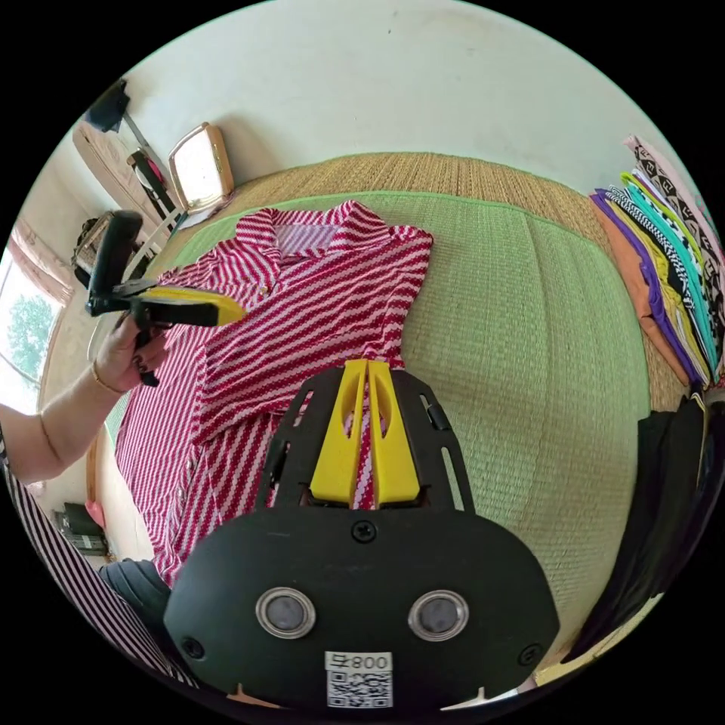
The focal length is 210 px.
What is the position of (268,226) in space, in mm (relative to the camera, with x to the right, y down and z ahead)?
(-154, -238, 290)

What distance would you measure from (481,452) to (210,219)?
818 millimetres

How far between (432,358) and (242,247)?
37.5 cm

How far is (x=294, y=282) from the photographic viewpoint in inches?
9.63

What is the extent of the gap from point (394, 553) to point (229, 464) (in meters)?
0.20

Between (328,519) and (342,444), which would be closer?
(328,519)

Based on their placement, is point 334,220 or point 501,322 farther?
point 334,220

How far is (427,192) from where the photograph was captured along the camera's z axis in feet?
0.86

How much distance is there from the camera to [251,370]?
212mm

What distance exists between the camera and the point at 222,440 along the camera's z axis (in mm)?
185

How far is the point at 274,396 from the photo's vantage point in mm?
193

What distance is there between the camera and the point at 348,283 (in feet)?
0.73

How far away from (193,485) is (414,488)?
9.64 inches

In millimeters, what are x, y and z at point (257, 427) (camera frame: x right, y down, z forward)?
(-98, 54, 184)

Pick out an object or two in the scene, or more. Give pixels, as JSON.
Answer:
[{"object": "tan straw mat", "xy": [423, 170]}]

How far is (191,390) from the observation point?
0.23 metres

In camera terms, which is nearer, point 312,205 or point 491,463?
point 491,463

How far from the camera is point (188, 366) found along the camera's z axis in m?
0.24
